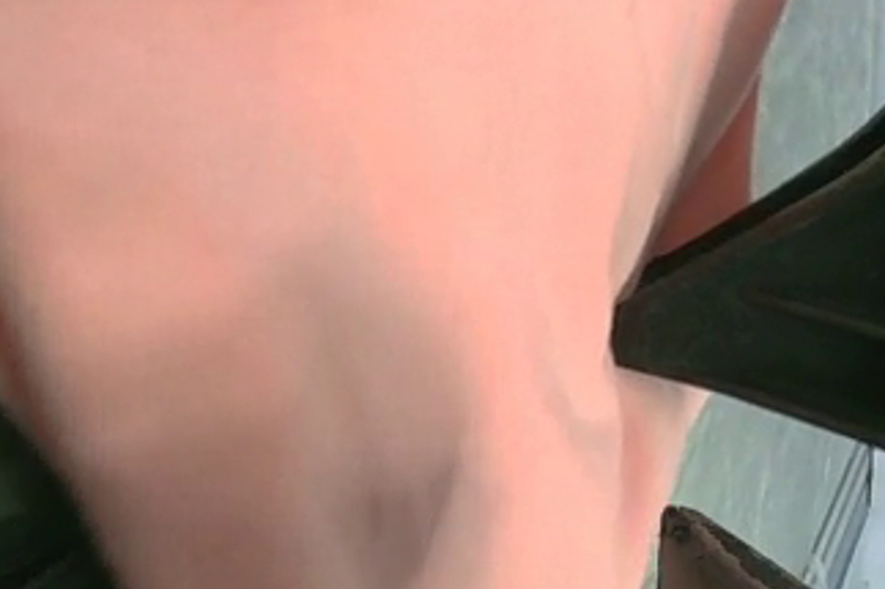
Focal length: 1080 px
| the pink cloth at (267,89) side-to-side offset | 1.6 centimeters left. |
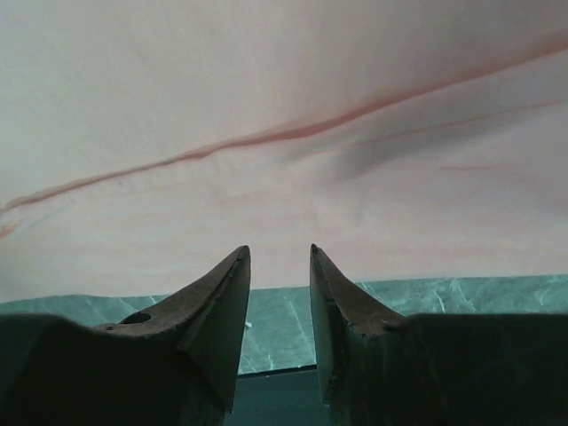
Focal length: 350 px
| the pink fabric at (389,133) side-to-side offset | 4.8 centimeters right. |
